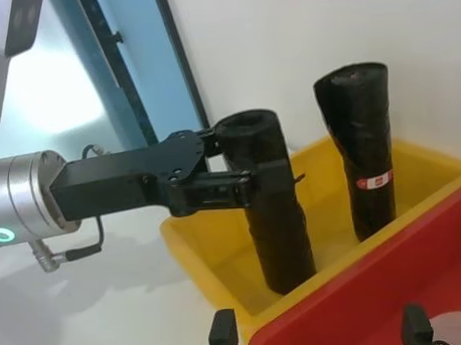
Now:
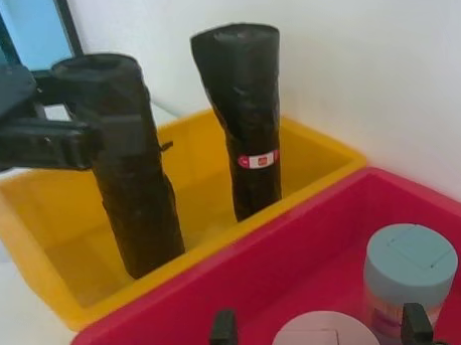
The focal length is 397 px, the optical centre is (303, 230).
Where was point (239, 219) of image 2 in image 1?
[360, 237]
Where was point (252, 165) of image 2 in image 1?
[369, 186]
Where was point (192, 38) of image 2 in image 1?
[314, 85]
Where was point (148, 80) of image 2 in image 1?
hidden
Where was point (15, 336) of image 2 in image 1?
[191, 341]
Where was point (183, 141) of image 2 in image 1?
[303, 170]
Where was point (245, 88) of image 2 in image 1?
[362, 121]
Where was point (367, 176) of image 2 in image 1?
out of view
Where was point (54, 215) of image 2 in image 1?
[208, 243]
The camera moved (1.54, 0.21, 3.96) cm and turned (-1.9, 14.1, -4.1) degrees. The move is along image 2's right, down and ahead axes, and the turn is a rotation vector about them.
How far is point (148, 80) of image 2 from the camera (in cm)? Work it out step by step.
In image 1: hidden, so can't triangulate
Estimated depth ≈ 56.8 cm
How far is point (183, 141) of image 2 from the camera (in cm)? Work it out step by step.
In image 1: (303, 170)
Lens distortion: small
Without the rotation = (303, 170) rotated by (1.9, -14.1, 4.1) degrees = (208, 151)
Shift in x = 208 - 183 = 25 px
Pixels from centre = 208 - 303 = -95 px
Depth = (focal length · move right - pixels from centre · move ahead) / shift = (397 · 1.54 - (-95) · 3.96) / 25 = (611.38 - (-376.2)) / 25 = 987.58 / 25 = 39.5 cm
